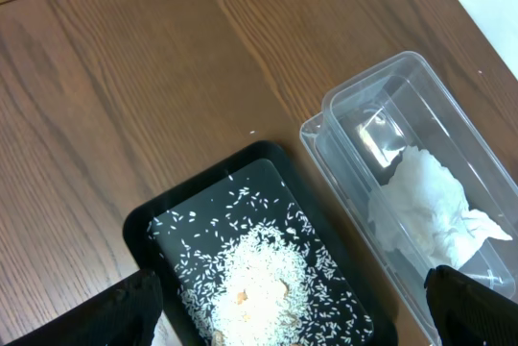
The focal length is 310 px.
**How far is the black tray located at [273, 171] from where the fingertips are, in mm?**
approx. 298 millimetres

